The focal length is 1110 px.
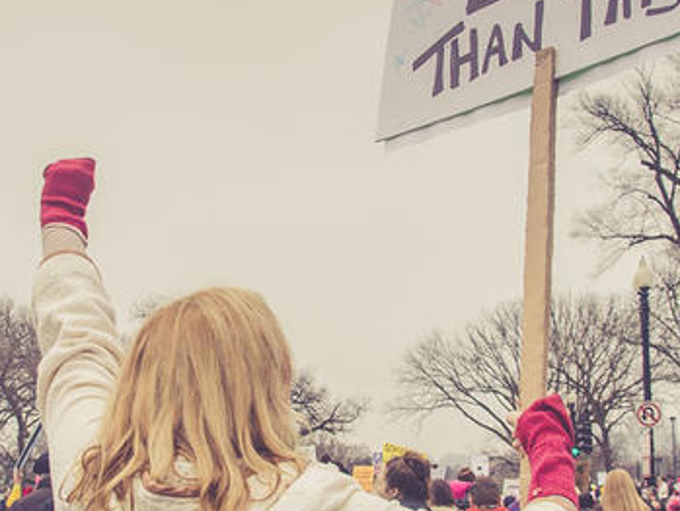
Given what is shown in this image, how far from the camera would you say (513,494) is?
21.0m

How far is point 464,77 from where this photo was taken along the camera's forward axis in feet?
11.3

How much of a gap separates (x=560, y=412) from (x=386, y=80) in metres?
1.94

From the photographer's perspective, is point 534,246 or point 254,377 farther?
point 534,246

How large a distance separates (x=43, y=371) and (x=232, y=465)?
0.68 meters

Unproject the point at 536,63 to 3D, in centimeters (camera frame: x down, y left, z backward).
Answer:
(-55, -56, -319)

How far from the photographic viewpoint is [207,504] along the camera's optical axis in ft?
5.38

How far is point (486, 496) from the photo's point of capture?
8.23 m

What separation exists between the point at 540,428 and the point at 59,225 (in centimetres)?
117

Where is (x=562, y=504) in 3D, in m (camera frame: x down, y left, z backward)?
(0.38, -0.34, -1.68)

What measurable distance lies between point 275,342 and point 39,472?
20.2 feet

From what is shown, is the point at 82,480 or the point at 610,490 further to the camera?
the point at 610,490

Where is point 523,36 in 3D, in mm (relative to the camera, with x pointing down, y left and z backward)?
(-653, -548, -3339)

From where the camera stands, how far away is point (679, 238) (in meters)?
31.1

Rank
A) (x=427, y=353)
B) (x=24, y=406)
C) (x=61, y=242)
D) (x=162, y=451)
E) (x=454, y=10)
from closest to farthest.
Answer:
(x=162, y=451) → (x=61, y=242) → (x=454, y=10) → (x=24, y=406) → (x=427, y=353)

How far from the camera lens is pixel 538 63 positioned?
3.16 m

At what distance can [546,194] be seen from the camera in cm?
273

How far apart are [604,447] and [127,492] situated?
56782mm

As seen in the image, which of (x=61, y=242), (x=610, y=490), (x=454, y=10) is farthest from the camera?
(x=610, y=490)

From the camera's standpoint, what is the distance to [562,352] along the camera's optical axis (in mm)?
56149

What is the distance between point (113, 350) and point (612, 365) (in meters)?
55.5

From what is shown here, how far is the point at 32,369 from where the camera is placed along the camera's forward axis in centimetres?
4941
